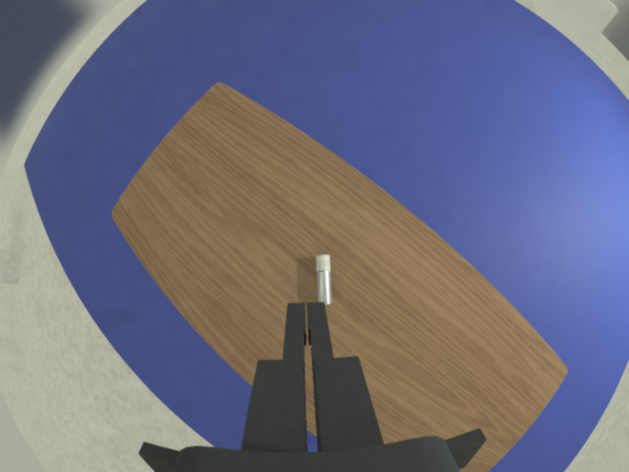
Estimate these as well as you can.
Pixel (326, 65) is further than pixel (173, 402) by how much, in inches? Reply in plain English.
By about 2.0 in.
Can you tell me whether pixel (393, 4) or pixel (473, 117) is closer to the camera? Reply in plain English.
Going with pixel (473, 117).
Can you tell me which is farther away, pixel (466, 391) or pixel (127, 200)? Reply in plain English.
Pixel (127, 200) lies farther out.
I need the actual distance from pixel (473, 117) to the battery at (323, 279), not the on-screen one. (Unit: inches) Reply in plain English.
Just about 11.5 in.
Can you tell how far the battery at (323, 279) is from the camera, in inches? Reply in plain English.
10.1 in from the camera.
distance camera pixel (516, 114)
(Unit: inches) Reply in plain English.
That's 10.8 in.
